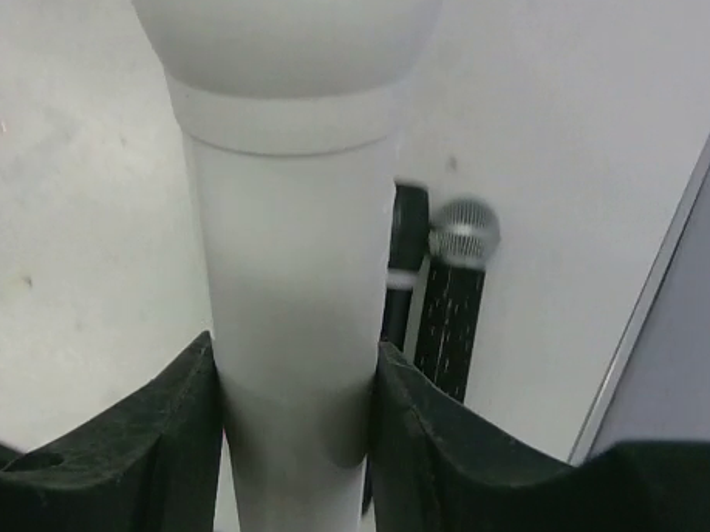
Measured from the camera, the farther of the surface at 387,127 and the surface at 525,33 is the surface at 525,33.
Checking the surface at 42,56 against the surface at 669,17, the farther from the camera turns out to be the surface at 669,17.
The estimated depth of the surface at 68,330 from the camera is 16 inches.
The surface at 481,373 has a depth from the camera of 18 inches.
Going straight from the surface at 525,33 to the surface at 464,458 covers 18 inches.
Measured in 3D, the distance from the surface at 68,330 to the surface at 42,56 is 7 inches.
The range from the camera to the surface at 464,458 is 3 inches.
